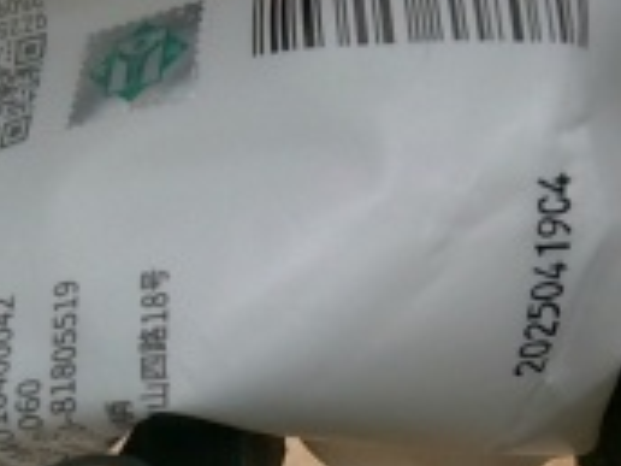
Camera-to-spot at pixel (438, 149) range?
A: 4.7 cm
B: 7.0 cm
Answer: B
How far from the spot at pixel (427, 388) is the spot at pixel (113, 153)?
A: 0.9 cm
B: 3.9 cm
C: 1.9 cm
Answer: B
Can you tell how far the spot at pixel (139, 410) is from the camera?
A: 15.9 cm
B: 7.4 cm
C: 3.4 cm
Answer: B
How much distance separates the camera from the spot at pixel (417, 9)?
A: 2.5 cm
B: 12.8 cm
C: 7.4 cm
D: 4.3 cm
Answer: C
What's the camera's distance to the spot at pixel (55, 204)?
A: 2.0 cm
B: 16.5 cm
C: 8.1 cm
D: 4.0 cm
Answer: C
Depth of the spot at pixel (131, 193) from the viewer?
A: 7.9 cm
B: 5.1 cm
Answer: A
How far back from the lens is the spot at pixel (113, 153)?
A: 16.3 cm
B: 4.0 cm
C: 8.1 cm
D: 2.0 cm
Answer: C
